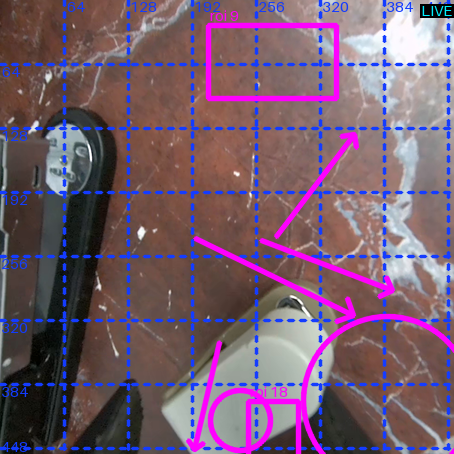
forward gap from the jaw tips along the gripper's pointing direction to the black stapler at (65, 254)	5.7 cm.
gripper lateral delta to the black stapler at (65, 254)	Left by 6.9 cm.
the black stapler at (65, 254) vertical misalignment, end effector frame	Up by 1.2 cm.
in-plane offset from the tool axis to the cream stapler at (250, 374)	Right by 0.7 cm, then up by 1.8 cm.
